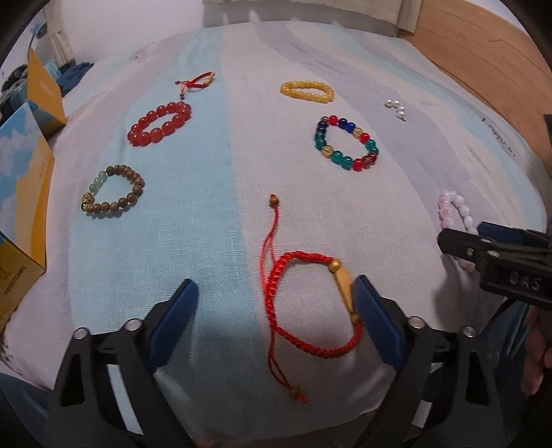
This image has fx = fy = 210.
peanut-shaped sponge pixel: Can't see any peanut-shaped sponge
